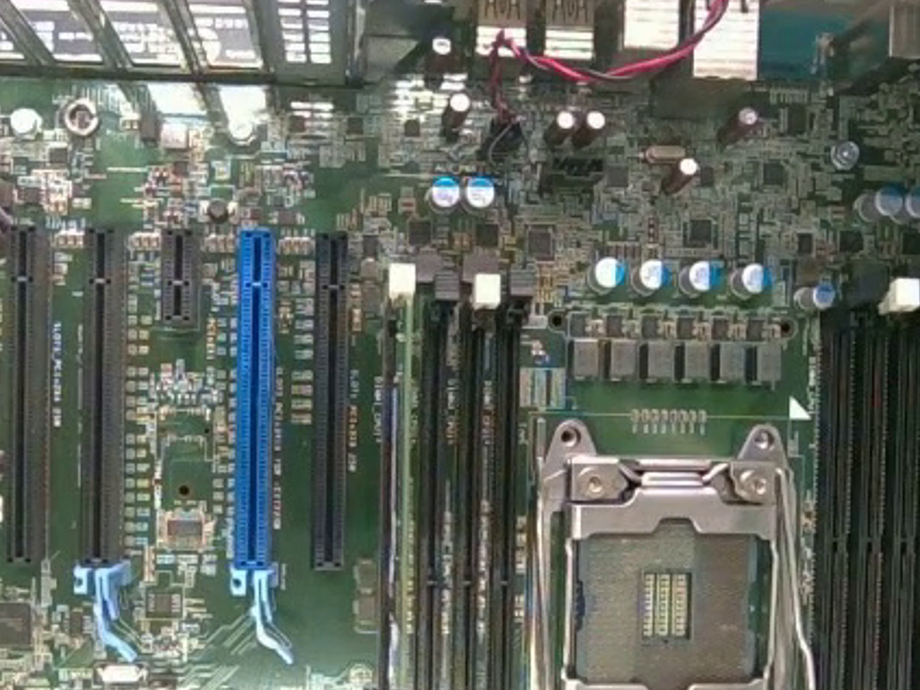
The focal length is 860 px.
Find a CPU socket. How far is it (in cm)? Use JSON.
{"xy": [668, 636], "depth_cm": 24.1}
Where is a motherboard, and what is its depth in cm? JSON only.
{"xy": [301, 403], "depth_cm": 23.7}
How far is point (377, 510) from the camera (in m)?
0.24
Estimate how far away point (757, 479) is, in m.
0.24
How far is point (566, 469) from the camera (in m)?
0.24
